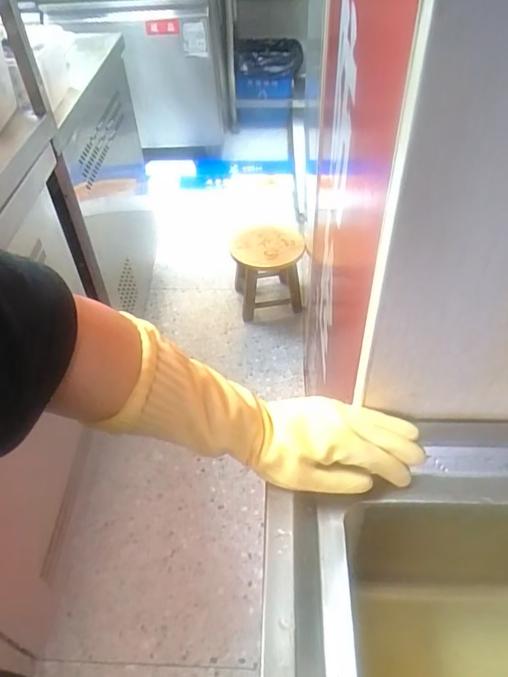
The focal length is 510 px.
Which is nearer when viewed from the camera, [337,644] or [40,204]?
[337,644]

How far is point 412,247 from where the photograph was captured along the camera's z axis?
36.1 cm

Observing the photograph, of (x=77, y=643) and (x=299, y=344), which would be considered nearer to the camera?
(x=77, y=643)

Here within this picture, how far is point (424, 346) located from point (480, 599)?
1.163ft

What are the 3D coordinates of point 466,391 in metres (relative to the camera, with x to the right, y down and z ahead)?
(0.199, 0.050, 0.477)

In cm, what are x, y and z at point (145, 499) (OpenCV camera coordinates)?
(-27.6, 41.0, 129.4)

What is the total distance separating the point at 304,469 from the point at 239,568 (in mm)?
837

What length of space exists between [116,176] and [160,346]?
1.82 meters

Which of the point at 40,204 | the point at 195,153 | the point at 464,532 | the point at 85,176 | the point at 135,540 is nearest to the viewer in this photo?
the point at 464,532

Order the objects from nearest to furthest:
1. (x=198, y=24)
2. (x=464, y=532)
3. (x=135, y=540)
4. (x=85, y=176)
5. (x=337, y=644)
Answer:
(x=337, y=644) → (x=464, y=532) → (x=135, y=540) → (x=198, y=24) → (x=85, y=176)

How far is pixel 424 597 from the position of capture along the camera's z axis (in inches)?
23.40

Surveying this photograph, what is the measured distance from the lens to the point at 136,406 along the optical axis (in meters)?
0.36

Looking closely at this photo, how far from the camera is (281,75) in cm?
204.2

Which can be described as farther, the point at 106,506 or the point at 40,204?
the point at 106,506

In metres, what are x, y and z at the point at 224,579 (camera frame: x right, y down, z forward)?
(-0.067, 0.545, 1.149)

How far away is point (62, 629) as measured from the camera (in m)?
1.09

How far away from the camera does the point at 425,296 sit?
395mm

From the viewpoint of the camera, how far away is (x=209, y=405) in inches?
16.02

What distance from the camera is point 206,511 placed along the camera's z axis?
1255mm

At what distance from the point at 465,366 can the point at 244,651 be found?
34.93 inches

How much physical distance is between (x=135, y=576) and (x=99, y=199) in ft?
4.77

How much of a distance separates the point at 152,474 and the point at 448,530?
37.55 inches

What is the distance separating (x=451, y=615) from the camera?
0.58 metres
